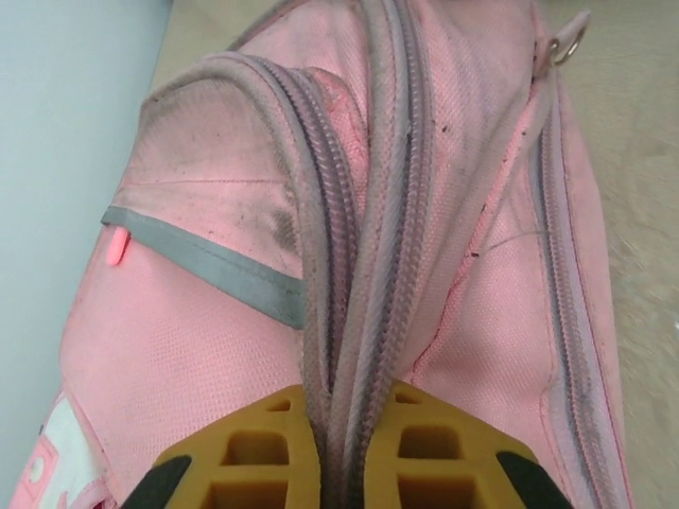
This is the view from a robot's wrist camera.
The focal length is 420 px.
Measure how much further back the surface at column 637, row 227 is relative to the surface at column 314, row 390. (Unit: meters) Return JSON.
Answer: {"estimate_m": 0.081}
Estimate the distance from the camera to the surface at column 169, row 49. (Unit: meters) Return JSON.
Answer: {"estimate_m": 0.545}
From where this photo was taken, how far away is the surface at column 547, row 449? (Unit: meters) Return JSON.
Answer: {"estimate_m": 0.113}
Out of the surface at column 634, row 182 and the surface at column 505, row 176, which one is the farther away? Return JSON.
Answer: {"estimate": "surface at column 634, row 182"}
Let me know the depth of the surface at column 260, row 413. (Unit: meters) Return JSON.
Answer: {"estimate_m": 0.077}
